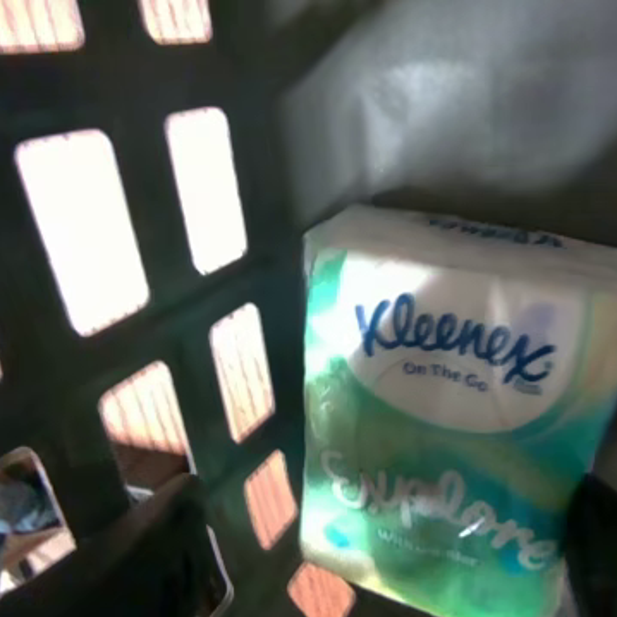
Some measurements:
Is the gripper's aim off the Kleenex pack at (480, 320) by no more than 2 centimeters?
No

